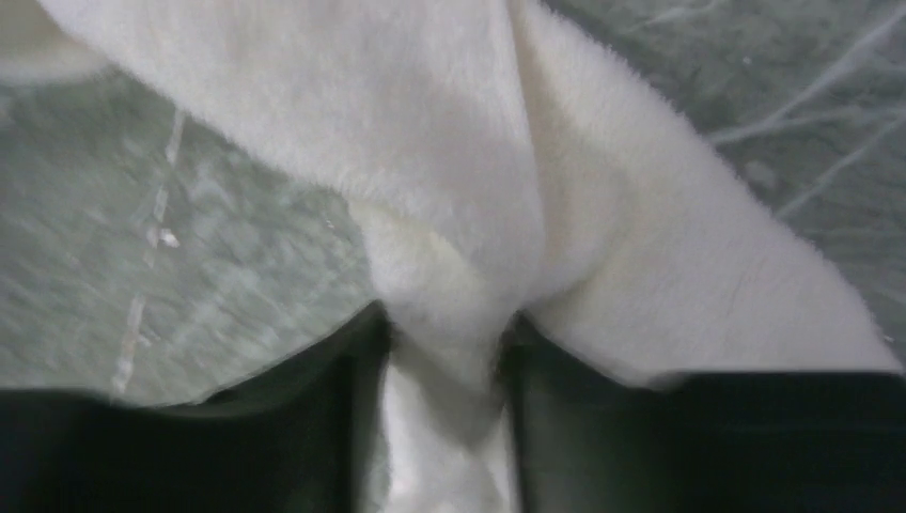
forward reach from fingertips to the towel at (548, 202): 0.5 in
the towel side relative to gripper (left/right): right
